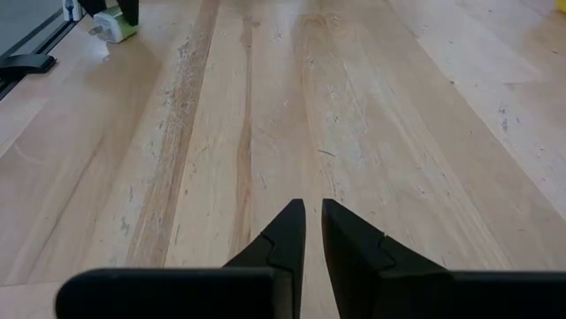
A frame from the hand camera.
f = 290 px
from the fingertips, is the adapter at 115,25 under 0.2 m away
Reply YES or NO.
NO
